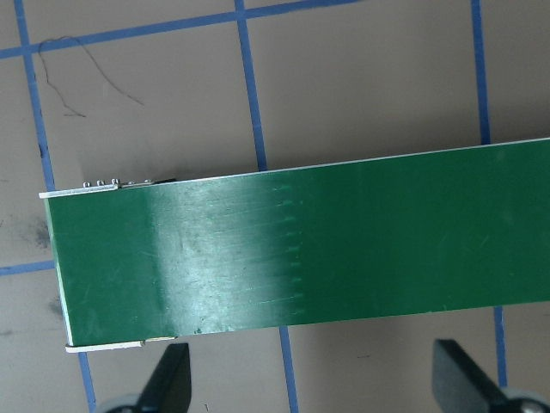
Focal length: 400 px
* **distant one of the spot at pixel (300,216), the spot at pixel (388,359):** the spot at pixel (388,359)
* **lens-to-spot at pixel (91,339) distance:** 39.7cm
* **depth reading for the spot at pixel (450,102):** 42.6cm
